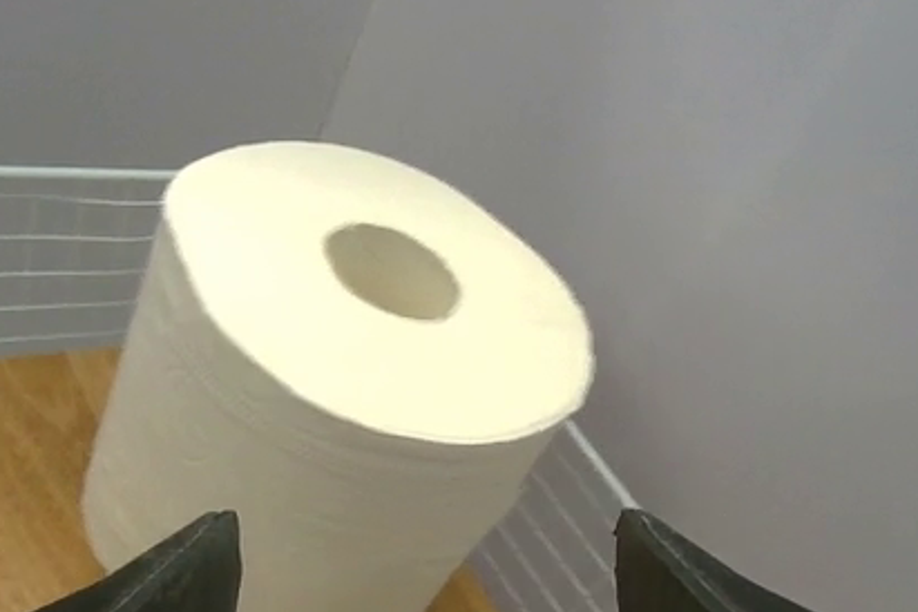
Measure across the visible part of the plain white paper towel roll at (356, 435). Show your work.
Real size ≈ 10.1 cm
Edges: (146, 276), (485, 532)
Apparent size = √((485 − 146)² + (532 − 276)²) = 425 px
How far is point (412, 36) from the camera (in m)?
0.407
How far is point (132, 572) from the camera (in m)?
0.112
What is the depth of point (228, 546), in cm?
14.2
